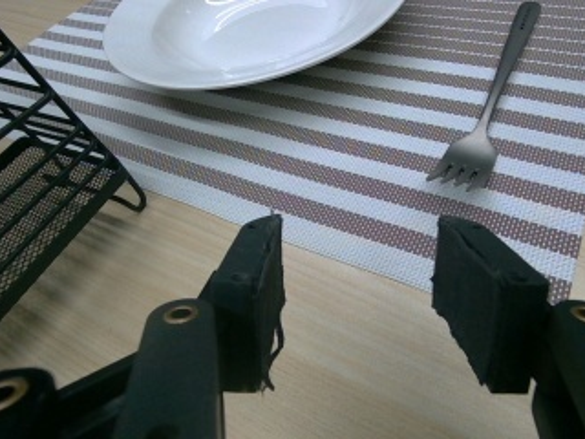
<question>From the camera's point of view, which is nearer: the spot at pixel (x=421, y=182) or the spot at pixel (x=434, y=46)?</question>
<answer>That would be the spot at pixel (x=421, y=182).</answer>
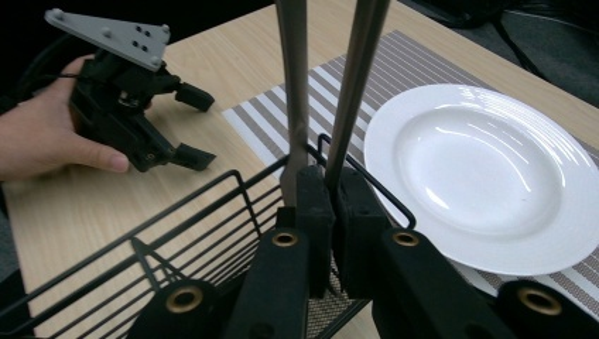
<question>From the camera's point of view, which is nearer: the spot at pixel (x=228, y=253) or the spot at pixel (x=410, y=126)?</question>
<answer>That would be the spot at pixel (x=228, y=253).</answer>
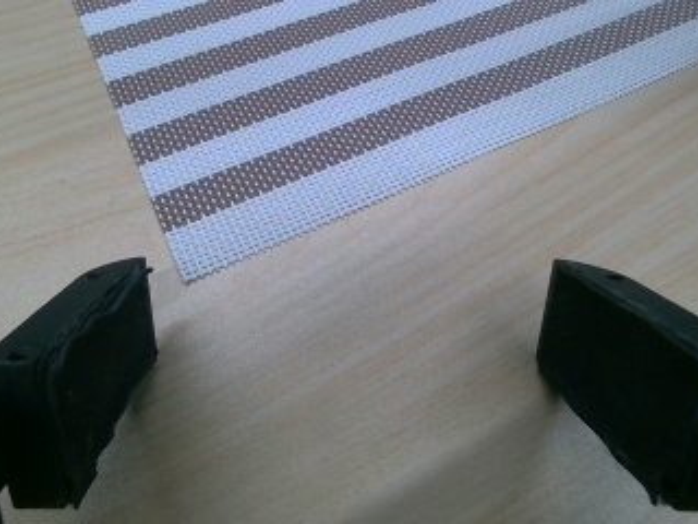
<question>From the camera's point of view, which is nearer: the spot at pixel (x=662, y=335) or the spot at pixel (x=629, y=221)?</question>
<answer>That would be the spot at pixel (x=662, y=335).</answer>
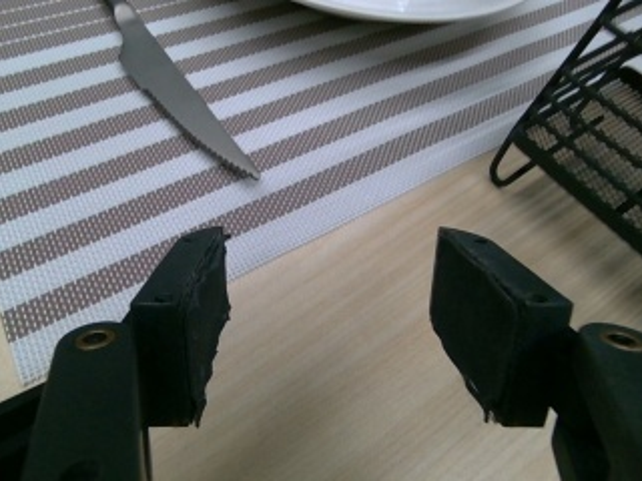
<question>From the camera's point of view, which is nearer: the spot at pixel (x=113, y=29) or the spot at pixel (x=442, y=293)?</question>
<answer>That would be the spot at pixel (x=442, y=293).</answer>
